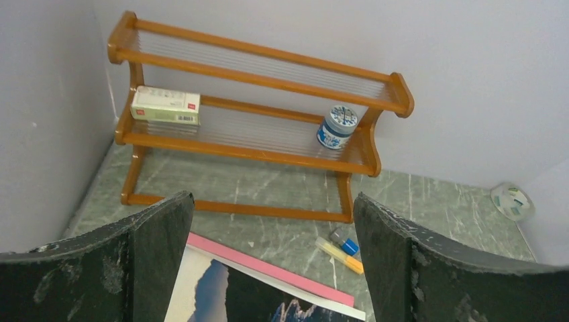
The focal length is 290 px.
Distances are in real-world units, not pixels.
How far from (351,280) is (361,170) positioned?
9.21 inches

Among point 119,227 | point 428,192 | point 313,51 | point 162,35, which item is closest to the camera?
point 119,227

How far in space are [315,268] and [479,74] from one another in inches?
21.24

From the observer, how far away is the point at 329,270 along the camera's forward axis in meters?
0.605

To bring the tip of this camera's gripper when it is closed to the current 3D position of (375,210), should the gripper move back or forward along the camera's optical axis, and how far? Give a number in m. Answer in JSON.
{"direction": "back", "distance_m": 0.036}

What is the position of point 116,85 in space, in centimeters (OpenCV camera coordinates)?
(-35.5, -16.4, 61.0)

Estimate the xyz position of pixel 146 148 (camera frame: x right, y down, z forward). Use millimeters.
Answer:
(-311, -32, 654)

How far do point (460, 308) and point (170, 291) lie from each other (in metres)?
0.107

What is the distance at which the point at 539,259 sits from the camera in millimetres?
795

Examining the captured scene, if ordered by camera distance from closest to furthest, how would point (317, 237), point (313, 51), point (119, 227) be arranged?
point (119, 227) < point (313, 51) < point (317, 237)

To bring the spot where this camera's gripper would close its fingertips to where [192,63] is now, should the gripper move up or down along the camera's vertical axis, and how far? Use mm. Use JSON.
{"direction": "up", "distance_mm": 170}

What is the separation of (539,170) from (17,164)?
120.8 cm

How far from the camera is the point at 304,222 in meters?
0.661

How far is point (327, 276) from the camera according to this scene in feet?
1.957

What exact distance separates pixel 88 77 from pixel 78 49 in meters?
0.055

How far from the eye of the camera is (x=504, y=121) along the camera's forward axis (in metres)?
0.710

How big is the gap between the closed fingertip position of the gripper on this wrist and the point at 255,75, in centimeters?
35.3

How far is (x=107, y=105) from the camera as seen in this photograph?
0.602 meters

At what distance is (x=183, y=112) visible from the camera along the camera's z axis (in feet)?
1.681

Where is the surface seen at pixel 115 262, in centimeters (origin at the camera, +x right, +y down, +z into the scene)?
(-4.7, 2.8, 8.1)

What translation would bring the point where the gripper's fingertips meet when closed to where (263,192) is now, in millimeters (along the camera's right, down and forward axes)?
(-42, 51, 529)

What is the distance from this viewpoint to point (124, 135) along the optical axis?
0.479 metres

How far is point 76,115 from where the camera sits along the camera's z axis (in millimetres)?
497

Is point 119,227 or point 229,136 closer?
point 119,227

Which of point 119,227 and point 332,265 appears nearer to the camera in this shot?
point 119,227

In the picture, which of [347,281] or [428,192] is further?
[428,192]

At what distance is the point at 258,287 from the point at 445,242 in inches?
20.21
